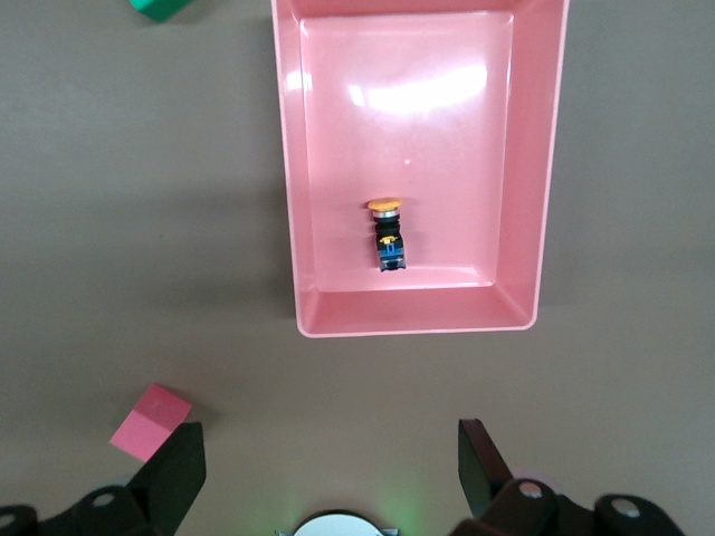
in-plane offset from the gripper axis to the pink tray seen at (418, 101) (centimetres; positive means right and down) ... (7.6, -20.4)
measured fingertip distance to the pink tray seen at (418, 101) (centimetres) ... 38.6
